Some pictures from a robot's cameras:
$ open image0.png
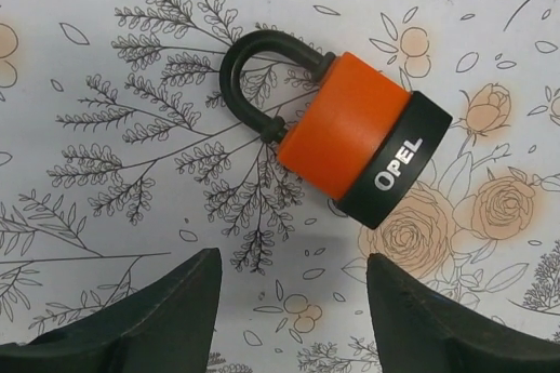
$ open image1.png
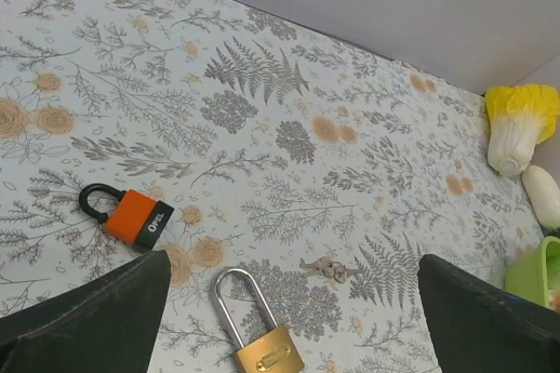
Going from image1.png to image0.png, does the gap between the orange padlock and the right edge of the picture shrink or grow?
Shrink.

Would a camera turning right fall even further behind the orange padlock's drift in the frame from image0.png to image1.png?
Yes.

